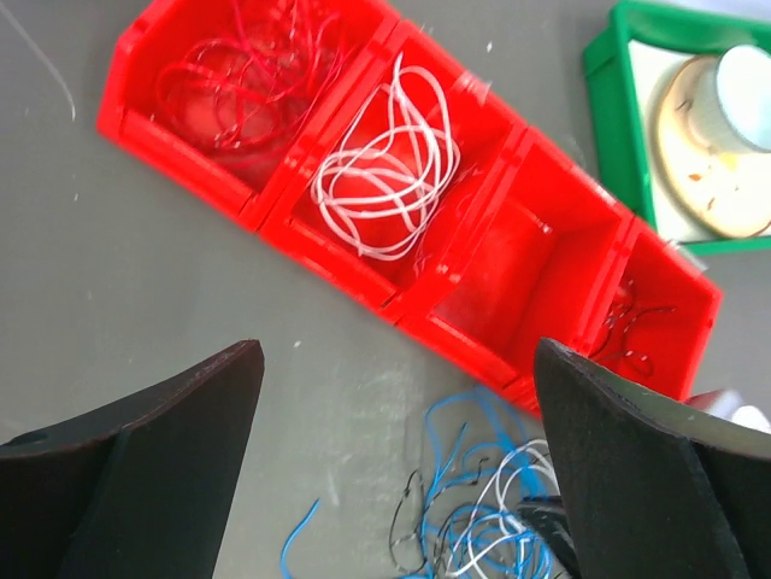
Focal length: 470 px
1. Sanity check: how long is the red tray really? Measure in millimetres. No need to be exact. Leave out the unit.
182
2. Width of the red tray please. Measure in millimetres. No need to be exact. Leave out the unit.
119
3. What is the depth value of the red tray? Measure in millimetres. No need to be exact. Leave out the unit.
342
